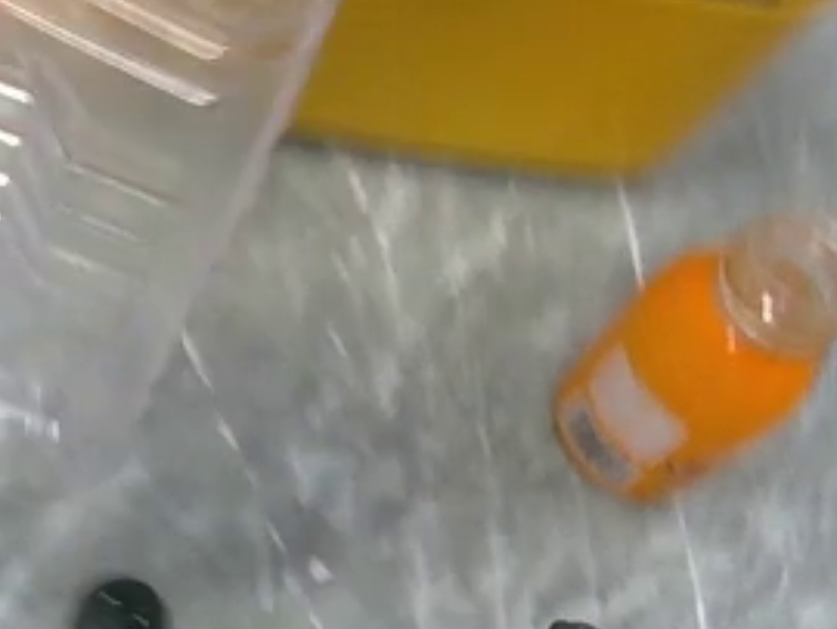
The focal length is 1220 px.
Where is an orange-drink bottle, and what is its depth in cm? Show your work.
Pixel: (714, 354)
Opposite edges: (647, 285), (780, 419)
Size in pixels = √((780 − 647)² + (419 − 285)²) = 189 px
Actual size ≈ 5.9 cm
Depth = focal length × actual size ÷ size in pixels = 1220 × 5.9 ÷ 189 = 38.1 cm
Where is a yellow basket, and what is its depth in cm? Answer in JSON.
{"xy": [491, 51], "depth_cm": 41.2}
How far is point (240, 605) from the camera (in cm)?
39.7
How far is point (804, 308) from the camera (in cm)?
35.9
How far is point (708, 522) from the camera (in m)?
0.45
